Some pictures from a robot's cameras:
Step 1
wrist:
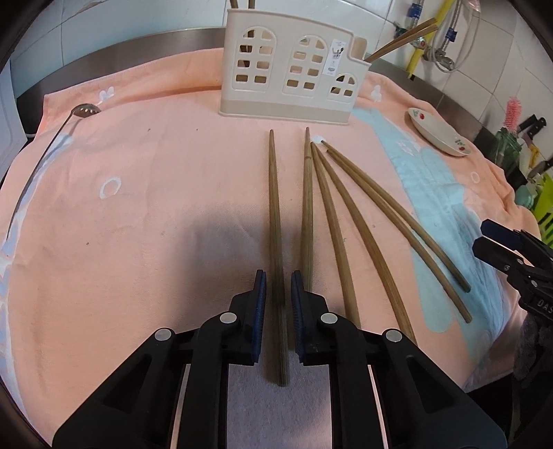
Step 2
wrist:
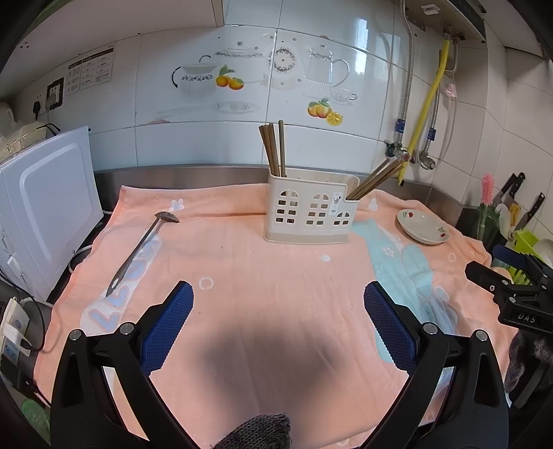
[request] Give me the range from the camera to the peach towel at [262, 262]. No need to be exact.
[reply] I'd say 386 mm.
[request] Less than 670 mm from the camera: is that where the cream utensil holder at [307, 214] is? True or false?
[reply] true
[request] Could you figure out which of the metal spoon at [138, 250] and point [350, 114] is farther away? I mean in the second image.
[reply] Point [350, 114] sits farther back.
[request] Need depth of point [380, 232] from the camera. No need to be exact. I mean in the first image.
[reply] About 169 mm from the camera.
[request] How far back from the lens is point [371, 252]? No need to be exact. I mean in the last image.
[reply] Maybe 451 mm.
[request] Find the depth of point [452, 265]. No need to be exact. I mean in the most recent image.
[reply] The depth is 415 mm.
